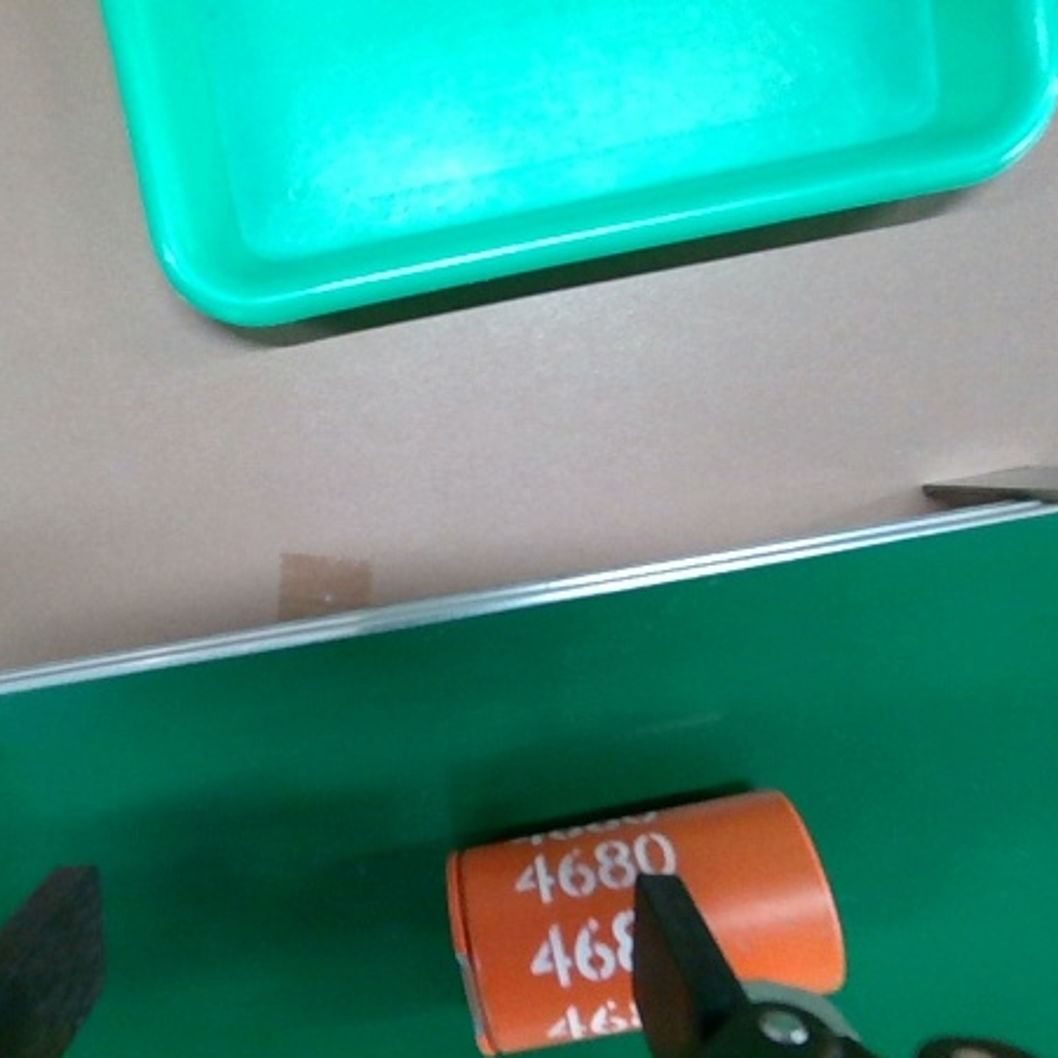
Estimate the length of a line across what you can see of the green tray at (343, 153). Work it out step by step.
True span ≈ 24.1 cm
Edge pixels: (137, 161), (1012, 161)
Span in the image = 1012 - 137 = 875 px
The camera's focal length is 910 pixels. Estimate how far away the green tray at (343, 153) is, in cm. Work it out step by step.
Distance = focal length * true span / span in the image = 910 * 24.1 / 875 = 25.1 cm
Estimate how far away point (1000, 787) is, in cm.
22.0
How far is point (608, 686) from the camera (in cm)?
22.0
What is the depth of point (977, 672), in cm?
21.7
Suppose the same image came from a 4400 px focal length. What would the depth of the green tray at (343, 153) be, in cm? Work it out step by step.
Distance = focal length * true span / span in the image = 4400 * 24.1 / 875 = 121.2 cm
